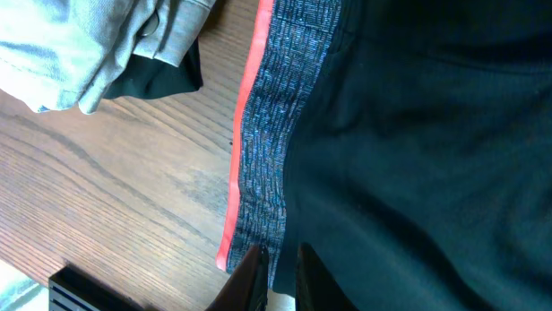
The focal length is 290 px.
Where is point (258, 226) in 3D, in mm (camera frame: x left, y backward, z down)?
(13, -217, 53)

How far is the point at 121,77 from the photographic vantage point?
0.181 meters

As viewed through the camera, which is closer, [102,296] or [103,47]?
[103,47]

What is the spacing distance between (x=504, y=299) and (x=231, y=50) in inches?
9.01

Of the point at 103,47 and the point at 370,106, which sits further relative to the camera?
the point at 370,106

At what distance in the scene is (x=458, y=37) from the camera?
14.5 centimetres

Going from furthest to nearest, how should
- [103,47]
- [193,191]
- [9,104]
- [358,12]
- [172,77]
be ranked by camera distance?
[9,104] → [193,191] → [172,77] → [358,12] → [103,47]

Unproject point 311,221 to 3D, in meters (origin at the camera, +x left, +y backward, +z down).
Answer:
(-0.025, -0.204, 0.046)

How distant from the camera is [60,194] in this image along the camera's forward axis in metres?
0.283

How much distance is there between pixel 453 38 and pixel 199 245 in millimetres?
227

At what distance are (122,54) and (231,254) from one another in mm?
163

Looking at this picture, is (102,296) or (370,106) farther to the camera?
(102,296)

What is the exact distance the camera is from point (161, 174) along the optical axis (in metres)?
0.234

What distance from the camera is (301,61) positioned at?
170 millimetres

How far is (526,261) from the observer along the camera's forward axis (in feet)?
0.547

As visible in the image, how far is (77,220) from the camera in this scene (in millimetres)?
288

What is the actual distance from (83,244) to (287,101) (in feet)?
0.875

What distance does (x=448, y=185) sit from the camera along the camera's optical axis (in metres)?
0.168

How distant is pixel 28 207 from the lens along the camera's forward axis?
308 millimetres

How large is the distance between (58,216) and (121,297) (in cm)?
10.6

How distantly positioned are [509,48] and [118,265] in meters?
0.349

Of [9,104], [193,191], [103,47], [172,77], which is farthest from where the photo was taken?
[9,104]

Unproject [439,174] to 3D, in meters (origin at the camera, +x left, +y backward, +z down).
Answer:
(-0.094, -0.167, 0.011)
